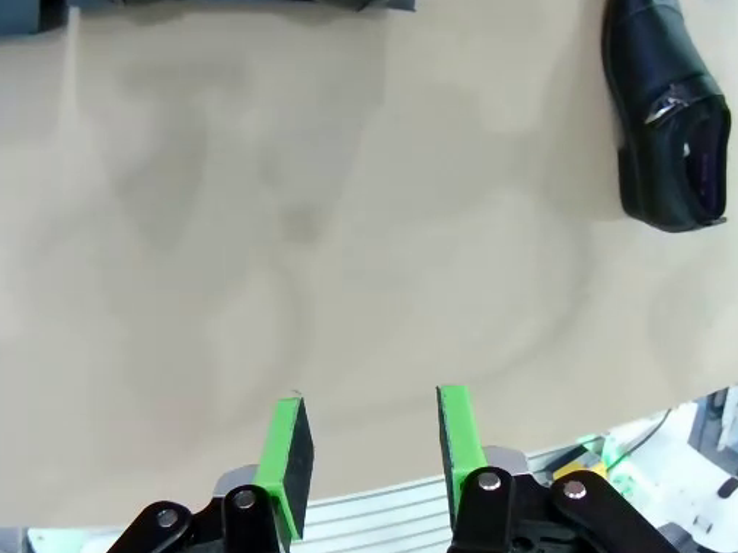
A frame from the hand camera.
Input: Has the point at (128, 223) got more than 10 inches of space between it and the camera?
Output: yes
Input: From where this photo was taken, how far away is the point at (168, 537)?
Output: Roughly 3.6 inches from the viewpoint.
Input: What depth does the camera see the point at (393, 56) at?
Output: Estimated at 14.7 inches.
Input: Work out which of the point at (303, 88) and the point at (517, 197) is closer to the camera.
Output: The point at (303, 88) is in front.
